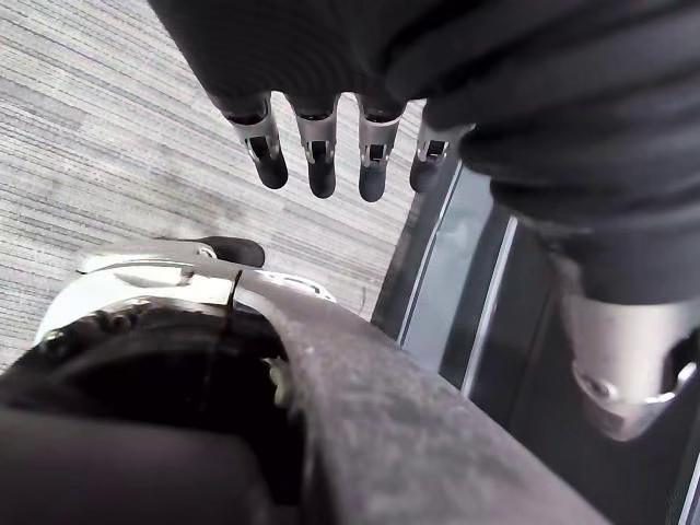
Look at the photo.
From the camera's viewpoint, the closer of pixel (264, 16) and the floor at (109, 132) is pixel (264, 16).
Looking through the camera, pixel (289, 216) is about 0.633 m away.
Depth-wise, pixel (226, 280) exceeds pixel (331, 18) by 0.106 m.
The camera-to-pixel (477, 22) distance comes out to 0.050 m.
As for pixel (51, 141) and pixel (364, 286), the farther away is pixel (364, 286).
